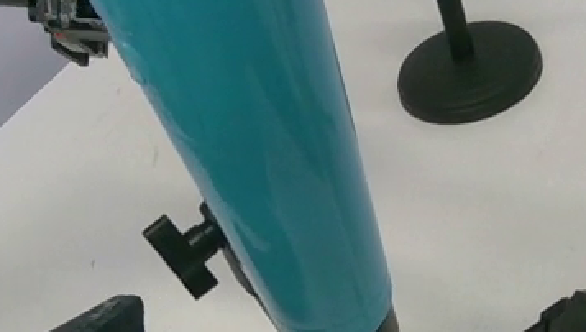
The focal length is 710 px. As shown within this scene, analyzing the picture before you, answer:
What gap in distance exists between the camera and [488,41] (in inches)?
21.16

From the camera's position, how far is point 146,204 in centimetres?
58.3

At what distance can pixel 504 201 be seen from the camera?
1.428 ft

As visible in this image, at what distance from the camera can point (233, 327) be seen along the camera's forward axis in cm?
44.5

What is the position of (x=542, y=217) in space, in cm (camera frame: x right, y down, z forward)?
(15.1, 3.1, 41.4)

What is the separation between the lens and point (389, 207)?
0.472 meters

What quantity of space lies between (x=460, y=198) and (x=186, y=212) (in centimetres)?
21.6

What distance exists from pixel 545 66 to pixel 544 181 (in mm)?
121

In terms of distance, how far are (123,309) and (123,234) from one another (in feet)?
1.445

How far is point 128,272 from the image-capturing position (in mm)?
528

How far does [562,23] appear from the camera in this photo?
548 mm

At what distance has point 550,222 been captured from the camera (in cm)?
40.9

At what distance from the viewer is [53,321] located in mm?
519

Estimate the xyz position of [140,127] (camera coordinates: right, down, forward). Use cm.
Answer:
(-14.0, -3.5, 68.2)

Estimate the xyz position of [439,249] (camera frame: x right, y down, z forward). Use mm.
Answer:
(90, 51, 427)
